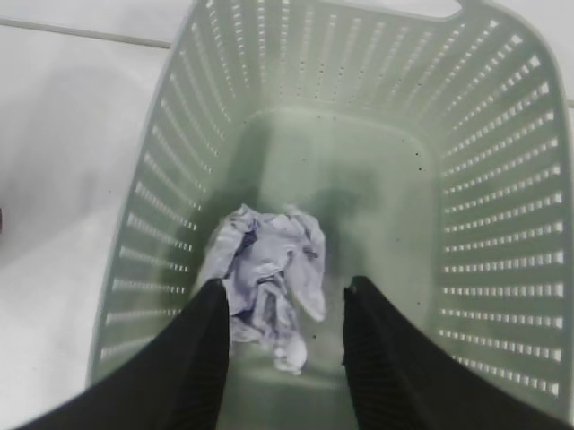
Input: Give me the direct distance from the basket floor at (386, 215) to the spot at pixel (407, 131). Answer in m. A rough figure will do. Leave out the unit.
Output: 0.05
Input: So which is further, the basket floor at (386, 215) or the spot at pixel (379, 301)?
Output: basket floor at (386, 215)
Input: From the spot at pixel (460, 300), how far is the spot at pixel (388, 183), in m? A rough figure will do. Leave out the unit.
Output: 0.07
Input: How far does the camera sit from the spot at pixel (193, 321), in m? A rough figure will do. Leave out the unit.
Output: 0.09
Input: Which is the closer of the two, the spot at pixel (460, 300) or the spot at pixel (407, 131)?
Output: spot at pixel (460, 300)
